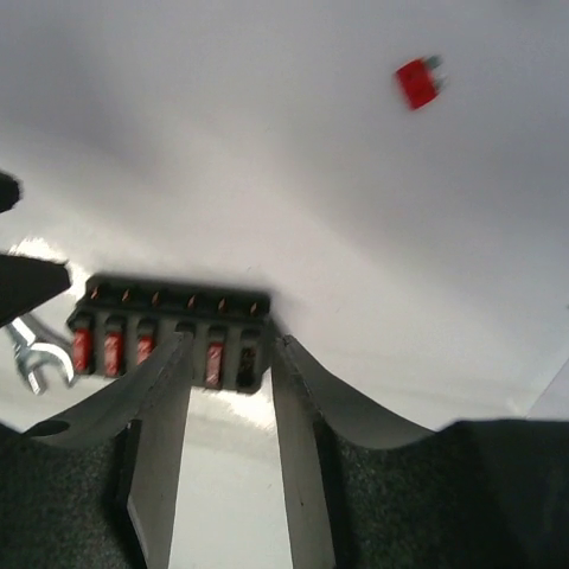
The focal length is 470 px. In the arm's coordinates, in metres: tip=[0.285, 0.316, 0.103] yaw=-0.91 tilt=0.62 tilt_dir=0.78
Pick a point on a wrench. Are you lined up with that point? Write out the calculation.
Wrench: at (40, 346)
Where the gripper would land if lowered vertically: (245, 278)
Error right in the picture ≈ -0.110 m
Error up in the picture ≈ -0.039 m
Picture right, in the arm's axes = (cos(yaw), sin(yaw)) = (cos(-0.91), sin(-0.91)) = (0.614, -0.790)
Picture up, in the arm's axes = (-sin(yaw), cos(yaw)) = (0.790, 0.614)
Move = error right × picture right + error up × picture up = -0.110 × (0.614, -0.790) + (-0.039) × (0.790, 0.614) = (-0.098, 0.063) m
Target = tip + move = (0.285, 0.316) + (-0.098, 0.063) = (0.187, 0.379) m
Length of the move = √((-0.098)² + 0.063²) = 0.117 m
Lined up (within 0.02 m)? 0.117 ≥ 0.02, so no
